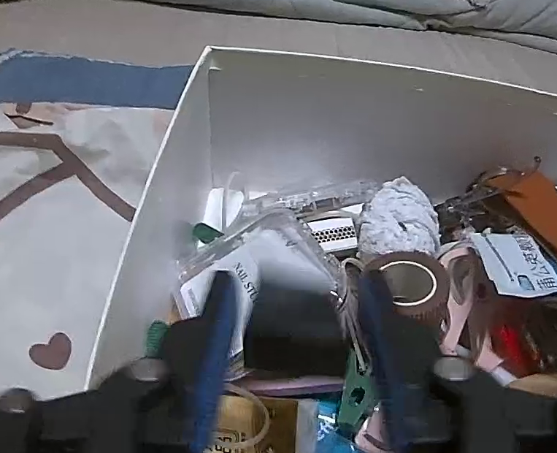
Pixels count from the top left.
Which is further off, point x=489, y=178 or point x=385, y=269?

point x=489, y=178

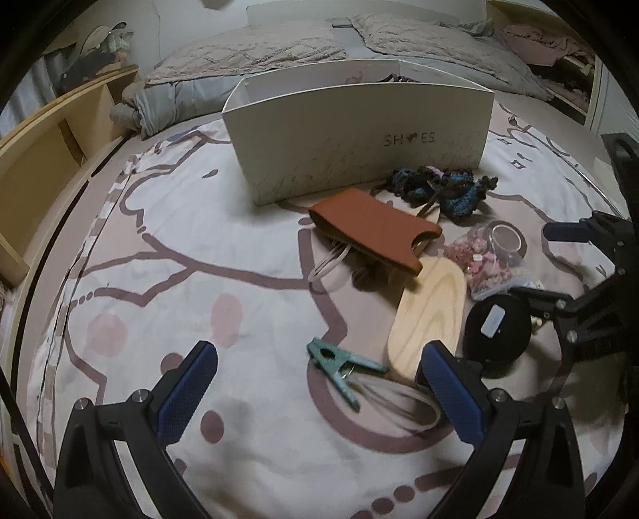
Which is further off, point x=173, y=284 or point x=285, y=335?

point x=173, y=284

